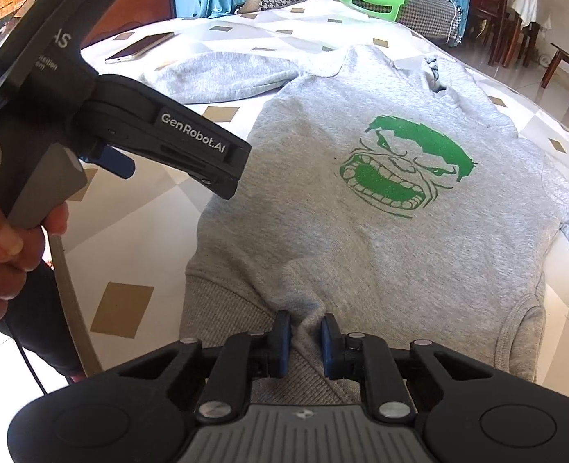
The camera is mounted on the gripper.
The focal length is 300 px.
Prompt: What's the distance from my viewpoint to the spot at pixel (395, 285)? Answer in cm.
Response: 19.9 cm

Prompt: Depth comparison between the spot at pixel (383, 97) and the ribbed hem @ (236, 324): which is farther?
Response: the spot at pixel (383, 97)

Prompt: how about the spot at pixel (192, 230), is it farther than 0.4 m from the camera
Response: no

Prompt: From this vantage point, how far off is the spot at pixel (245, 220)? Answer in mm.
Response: 214 mm

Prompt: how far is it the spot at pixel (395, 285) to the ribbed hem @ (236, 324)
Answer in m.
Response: 0.113 m

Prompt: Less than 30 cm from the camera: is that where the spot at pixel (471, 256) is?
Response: yes

